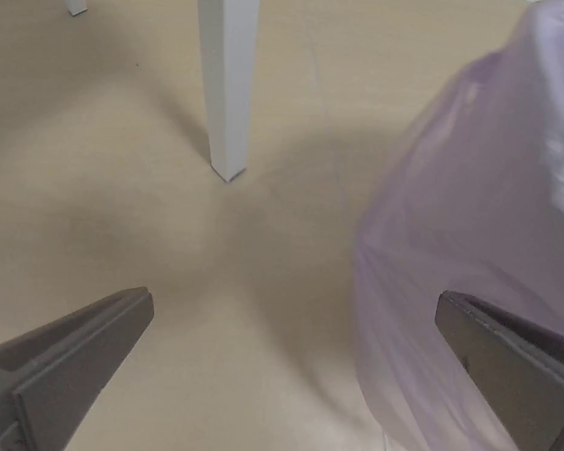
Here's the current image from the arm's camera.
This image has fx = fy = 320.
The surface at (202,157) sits 12.2 inches from the camera.
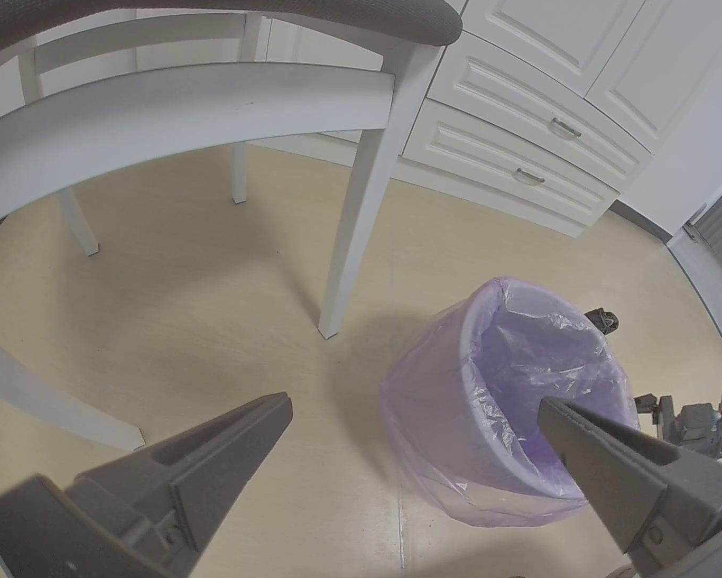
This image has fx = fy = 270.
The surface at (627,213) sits 50.3 inches from the camera.
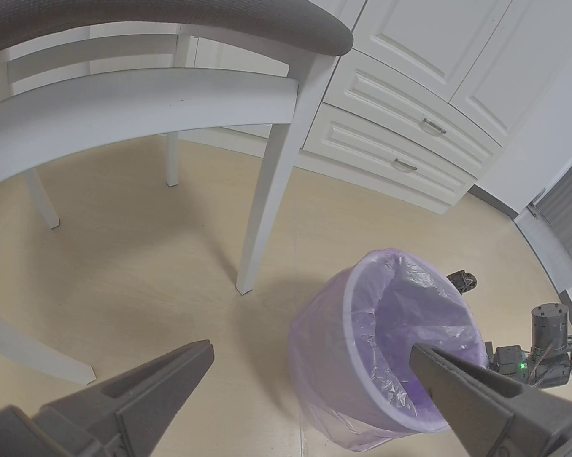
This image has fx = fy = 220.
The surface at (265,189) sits 9.8 inches from the camera.
